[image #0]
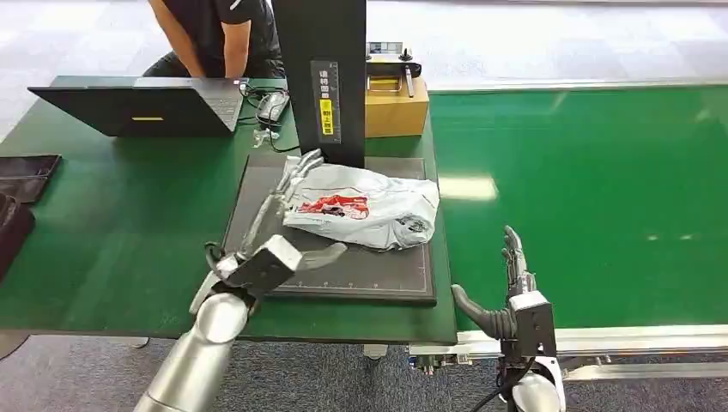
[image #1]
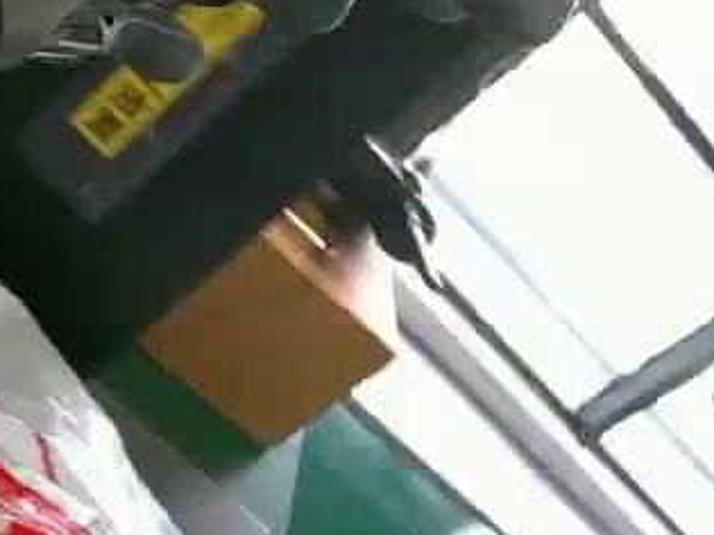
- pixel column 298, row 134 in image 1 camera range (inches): 14
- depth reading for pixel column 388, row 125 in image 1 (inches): 14
